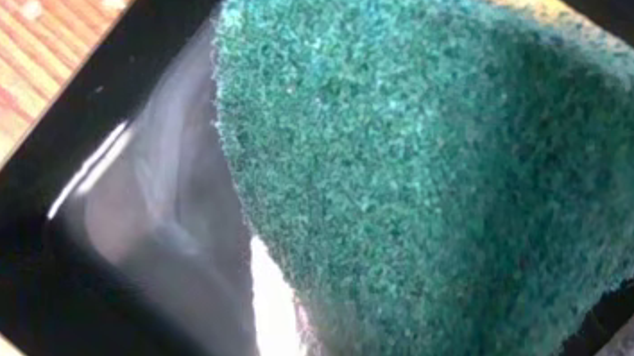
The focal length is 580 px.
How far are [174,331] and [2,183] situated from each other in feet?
0.277

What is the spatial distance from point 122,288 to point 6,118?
0.083 m

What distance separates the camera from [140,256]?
9.76 inches

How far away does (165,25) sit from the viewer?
0.214 meters

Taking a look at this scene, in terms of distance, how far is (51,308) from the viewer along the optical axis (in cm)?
23.5

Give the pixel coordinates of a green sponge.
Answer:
[466,194]

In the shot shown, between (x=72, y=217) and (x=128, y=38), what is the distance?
8.5 centimetres

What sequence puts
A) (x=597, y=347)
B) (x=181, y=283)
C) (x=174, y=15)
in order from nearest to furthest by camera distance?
(x=597, y=347), (x=174, y=15), (x=181, y=283)

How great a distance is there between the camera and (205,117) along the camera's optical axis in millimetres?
234

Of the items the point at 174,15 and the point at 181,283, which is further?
the point at 181,283

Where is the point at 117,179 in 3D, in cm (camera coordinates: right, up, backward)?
(-7.7, 0.0, -24.5)

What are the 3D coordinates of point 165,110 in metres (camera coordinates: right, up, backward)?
(-0.057, 0.027, -0.237)

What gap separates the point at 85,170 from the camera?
0.806ft

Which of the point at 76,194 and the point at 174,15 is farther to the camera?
the point at 76,194

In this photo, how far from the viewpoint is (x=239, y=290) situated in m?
0.241

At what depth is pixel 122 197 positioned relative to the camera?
24.6cm

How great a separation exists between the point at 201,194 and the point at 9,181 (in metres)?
0.063

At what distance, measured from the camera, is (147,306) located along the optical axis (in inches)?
9.84
